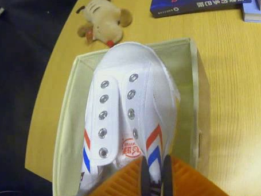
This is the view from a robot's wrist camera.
Depth to the spot at pixel (220, 49), please. Roughly is fine. Tell me briefly.
Answer: Roughly 36 cm.
Please determine how far apart the small brown plush toy at (103, 21) and the white shoe at (130, 109) are. Roughly is fine. Answer in a sentence.
Answer: It comes to 42 cm.
Would the white shoe at (130, 109) be farther from the viewpoint than the small brown plush toy at (103, 21)? Answer yes or no.
Answer: No.
